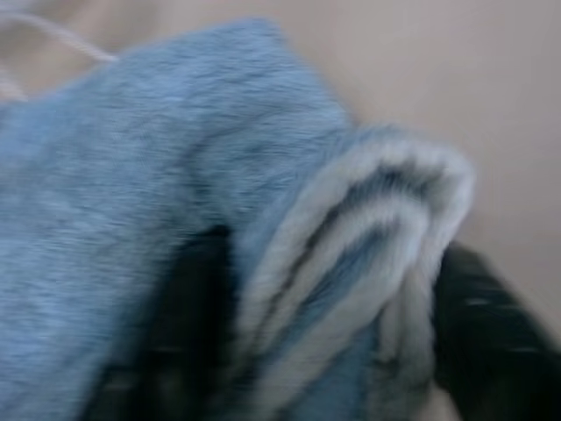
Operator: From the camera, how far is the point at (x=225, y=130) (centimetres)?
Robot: 8.6
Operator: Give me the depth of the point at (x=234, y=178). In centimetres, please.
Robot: 8.3
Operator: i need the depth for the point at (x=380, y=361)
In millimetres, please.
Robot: 68
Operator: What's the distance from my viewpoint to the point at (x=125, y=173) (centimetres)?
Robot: 8.5
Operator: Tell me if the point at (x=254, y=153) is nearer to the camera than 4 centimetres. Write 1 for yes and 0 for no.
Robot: 0
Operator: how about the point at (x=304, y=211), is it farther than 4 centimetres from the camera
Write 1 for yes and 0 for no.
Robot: 1
